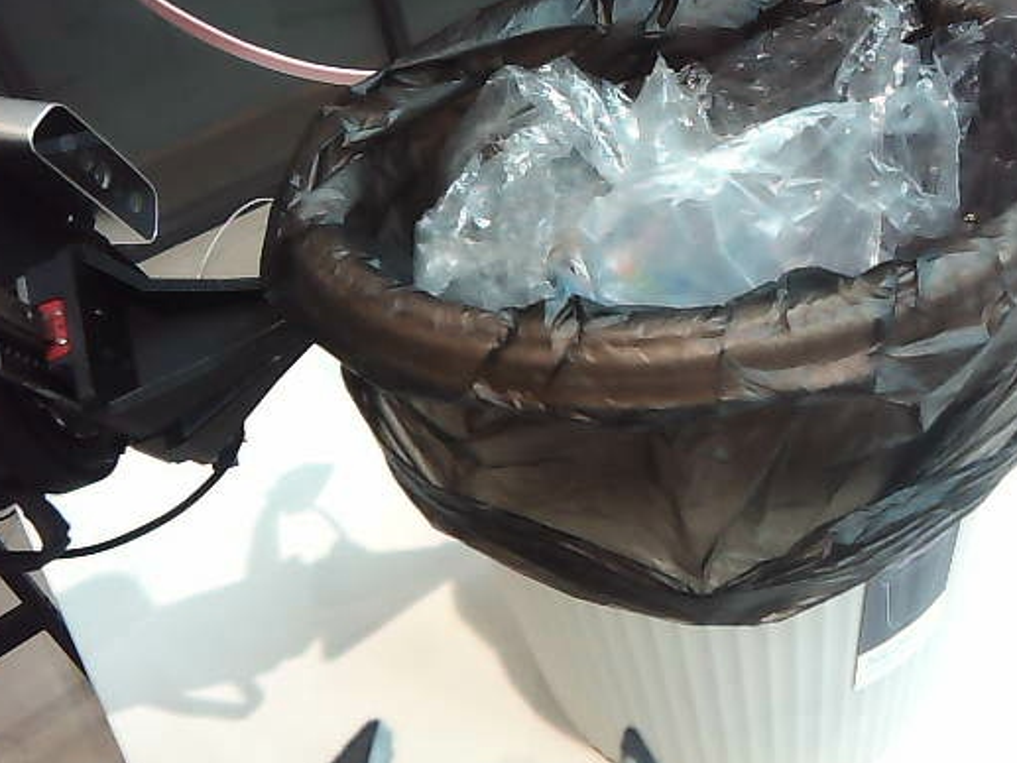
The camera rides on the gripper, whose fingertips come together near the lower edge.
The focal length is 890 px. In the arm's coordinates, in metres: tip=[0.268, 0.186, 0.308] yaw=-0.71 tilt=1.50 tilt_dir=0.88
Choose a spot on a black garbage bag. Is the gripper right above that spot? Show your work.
Black garbage bag: pixel (728, 500)
Spot straight below the gripper: below the image
Gap right in the image: about 0.030 m
Gap up in the image: about 0.103 m
Image right, in the arm's axes = (cos(yaw), sin(yaw)) = (cos(-0.71), sin(-0.71)) = (0.758, -0.652)
Image up, in the arm's axes = (-sin(yaw), cos(yaw)) = (0.652, 0.758)
Move = gap right * image right + gap up * image up = 0.030 * (0.758, -0.652) + 0.103 * (0.652, 0.758) = (0.090, 0.059) m
Target = tip + move = (0.268, 0.186) + (0.090, 0.059) = (0.358, 0.245) m
Distance to move = sqrt(0.090^2 + 0.059^2) = 0.108 m
Lined up (within 0.02 m)? 0.108 >= 0.02, so no
